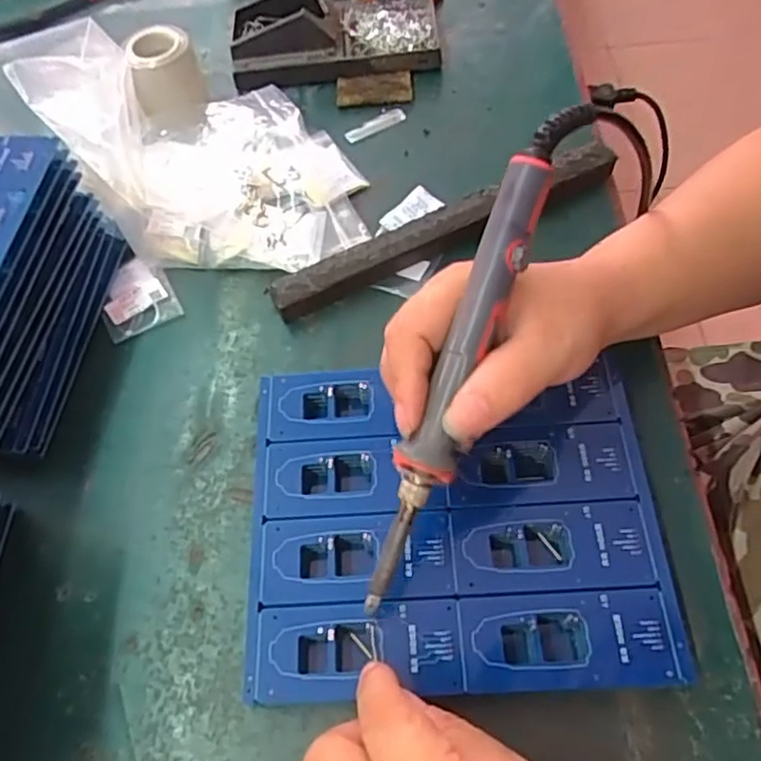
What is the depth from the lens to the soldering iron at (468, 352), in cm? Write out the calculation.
Edge pixels: (574, 107), (365, 608)
Real size across the view ≈ 22.5 cm
Size in pixels = sqrt((574 - 365)^2 + (608 - 107)^2) = 543 px
Focal length ≈ 670 px
Depth = focal length * real size / size in pixels = 670 * 22.5 / 543 = 27.8 cm
